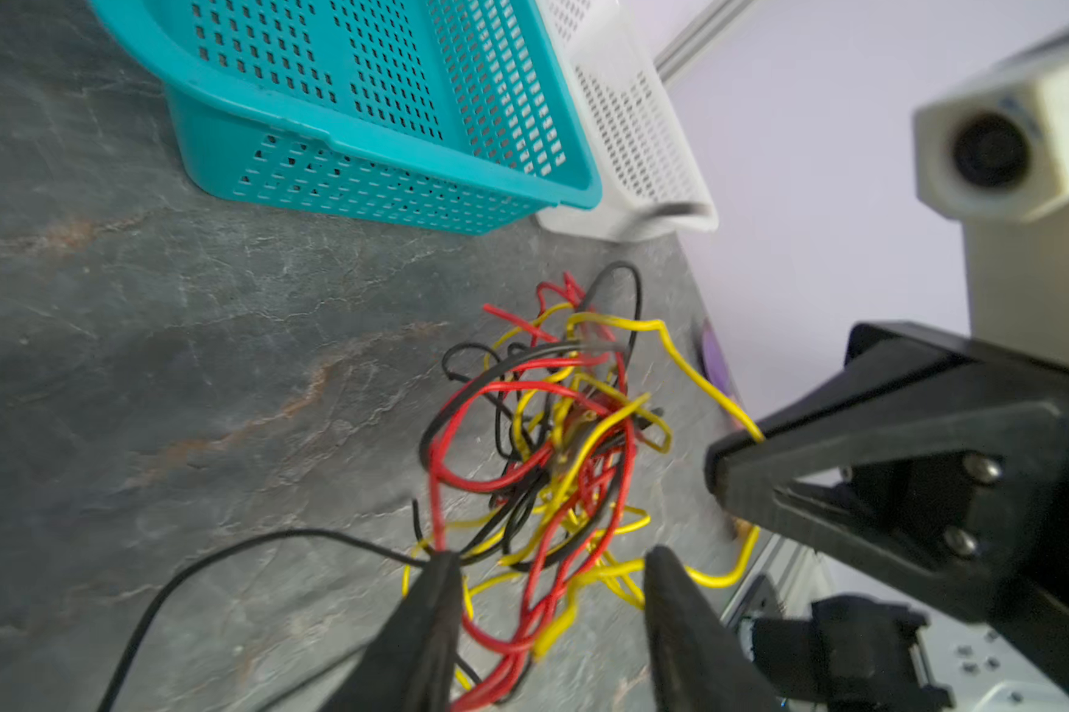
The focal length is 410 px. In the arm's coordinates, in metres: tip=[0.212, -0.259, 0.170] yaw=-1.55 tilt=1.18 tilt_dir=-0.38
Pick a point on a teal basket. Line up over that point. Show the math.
Teal basket: pixel (361, 99)
Going straight down, the gripper lands at: (306, 598)
Error right in the picture ≈ -0.050 m, after correcting for the viewing angle (in raw pixels, the point is right of the landing spot)
Error up in the picture ≈ 0.305 m
Picture right, in the arm's axes = (cos(yaw), sin(yaw)) = (cos(-1.55), sin(-1.55)) = (0.021, -1.000)
Picture up, in the arm's axes = (-sin(yaw), cos(yaw)) = (1.000, 0.021)
Move = error right × picture right + error up × picture up = -0.050 × (0.021, -1.000) + 0.305 × (1.000, 0.021) = (0.304, 0.056) m
Goal = tip + move = (0.212, -0.259) + (0.304, 0.056) = (0.516, -0.203) m
Length of the move = √(0.304² + 0.056²) = 0.309 m
Lined up before the move (within 0.02 m)? 0.309 ≥ 0.02, so no
